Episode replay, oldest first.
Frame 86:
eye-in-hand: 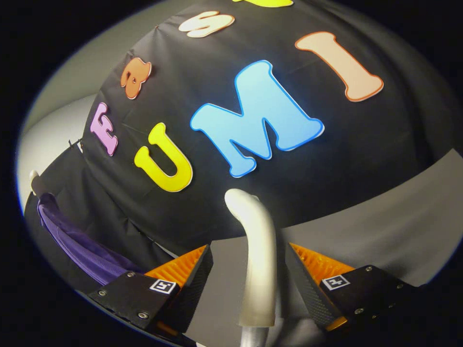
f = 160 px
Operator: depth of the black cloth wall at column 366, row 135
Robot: Roughly 32 cm
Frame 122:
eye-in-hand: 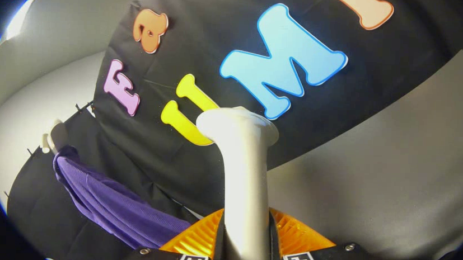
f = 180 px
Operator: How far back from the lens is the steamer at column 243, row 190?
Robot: Roughly 12 cm
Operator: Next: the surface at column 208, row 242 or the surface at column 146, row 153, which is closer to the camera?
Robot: The surface at column 208, row 242
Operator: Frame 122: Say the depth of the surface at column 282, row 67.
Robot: Roughly 51 cm
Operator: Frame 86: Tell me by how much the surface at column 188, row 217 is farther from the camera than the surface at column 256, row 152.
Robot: Roughly 24 cm
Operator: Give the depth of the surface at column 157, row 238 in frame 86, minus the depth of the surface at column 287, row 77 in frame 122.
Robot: 32 cm
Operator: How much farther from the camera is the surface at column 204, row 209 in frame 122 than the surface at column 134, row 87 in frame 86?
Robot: 48 cm
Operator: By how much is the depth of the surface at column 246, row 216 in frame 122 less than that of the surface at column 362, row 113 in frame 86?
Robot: 19 cm
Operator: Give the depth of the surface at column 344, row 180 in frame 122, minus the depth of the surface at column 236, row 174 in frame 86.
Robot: -32 cm
